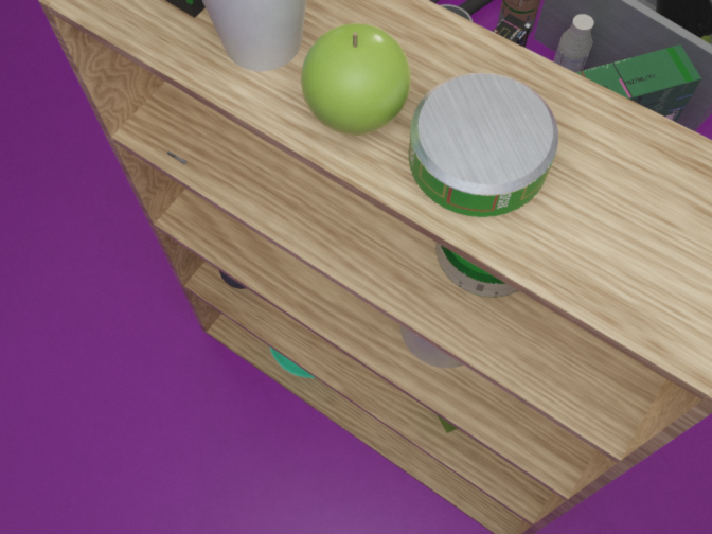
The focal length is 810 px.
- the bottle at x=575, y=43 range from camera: 124 cm
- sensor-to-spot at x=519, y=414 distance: 77 cm
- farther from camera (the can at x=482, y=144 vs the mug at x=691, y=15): the mug
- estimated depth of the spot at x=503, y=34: 127 cm
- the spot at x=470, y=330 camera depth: 63 cm
